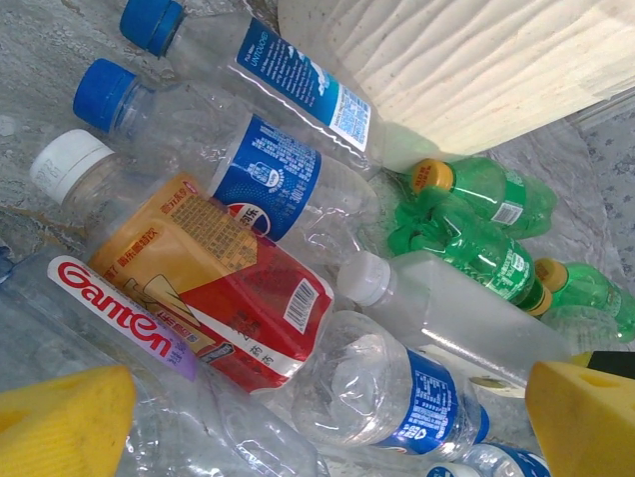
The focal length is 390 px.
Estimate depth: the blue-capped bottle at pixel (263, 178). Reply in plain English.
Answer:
Roughly 19 centimetres from the viewpoint.
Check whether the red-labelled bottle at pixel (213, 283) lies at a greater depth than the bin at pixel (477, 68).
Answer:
No.
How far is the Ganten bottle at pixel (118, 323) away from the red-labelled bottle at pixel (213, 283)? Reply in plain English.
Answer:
It's about 4 centimetres.
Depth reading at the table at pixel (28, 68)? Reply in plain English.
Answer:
Looks like 19 centimetres.
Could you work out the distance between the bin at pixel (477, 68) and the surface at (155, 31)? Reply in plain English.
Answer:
Somewhere around 17 centimetres.
